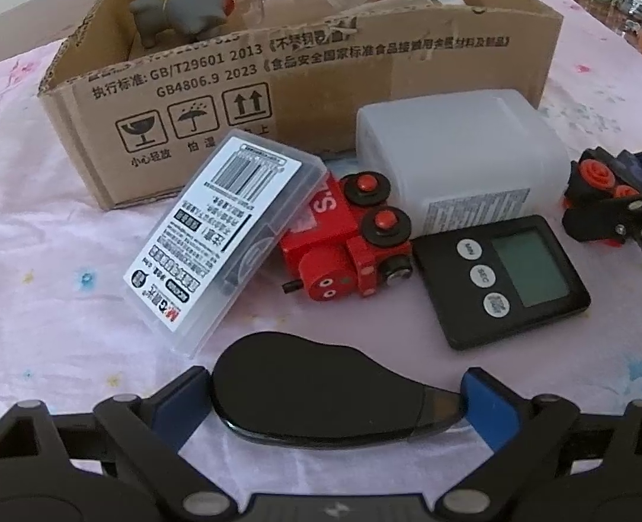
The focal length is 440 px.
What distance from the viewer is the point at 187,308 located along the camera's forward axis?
0.490 ft

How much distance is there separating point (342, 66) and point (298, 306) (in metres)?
0.103

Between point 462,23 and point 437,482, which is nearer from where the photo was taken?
point 437,482

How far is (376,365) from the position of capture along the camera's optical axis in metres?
0.143

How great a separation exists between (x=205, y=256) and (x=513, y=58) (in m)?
0.173

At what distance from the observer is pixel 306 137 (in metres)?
0.205

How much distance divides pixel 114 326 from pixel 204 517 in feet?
0.440

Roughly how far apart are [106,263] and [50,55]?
11.26 inches

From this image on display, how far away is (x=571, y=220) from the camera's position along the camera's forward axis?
0.185 meters

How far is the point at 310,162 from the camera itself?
0.160 m

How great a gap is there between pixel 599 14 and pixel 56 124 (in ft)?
1.791

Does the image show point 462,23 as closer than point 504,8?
Yes

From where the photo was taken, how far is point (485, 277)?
16.9 centimetres

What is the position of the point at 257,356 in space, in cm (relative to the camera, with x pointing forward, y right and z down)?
(14.7, -2.2, 3.2)

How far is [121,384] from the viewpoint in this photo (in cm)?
15.6

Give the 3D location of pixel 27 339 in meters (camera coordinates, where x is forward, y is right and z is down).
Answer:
(0.166, -0.133, 0.035)

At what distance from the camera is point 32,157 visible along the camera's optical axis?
237 millimetres

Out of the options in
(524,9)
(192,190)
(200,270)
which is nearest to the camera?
(200,270)

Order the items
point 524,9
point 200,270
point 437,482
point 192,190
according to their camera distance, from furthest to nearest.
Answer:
point 524,9, point 192,190, point 200,270, point 437,482

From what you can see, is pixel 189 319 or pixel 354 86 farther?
pixel 354 86

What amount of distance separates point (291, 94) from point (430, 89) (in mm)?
67

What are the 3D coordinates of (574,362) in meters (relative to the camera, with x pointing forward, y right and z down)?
(0.154, 0.102, 0.041)

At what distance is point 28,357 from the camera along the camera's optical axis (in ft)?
0.529
